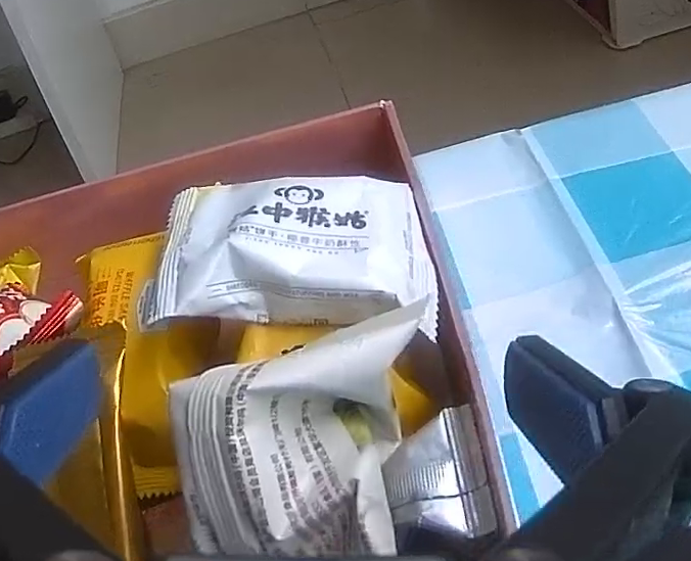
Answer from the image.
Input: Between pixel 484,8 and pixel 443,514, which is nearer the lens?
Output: pixel 443,514
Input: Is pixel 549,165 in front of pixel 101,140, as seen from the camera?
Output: yes
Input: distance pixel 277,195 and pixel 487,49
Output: 33.8 inches
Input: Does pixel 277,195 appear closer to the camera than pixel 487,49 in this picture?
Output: yes
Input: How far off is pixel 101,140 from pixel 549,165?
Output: 30.0 inches
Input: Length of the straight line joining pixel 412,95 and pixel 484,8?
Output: 9.4 inches
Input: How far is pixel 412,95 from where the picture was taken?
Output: 38.2 inches
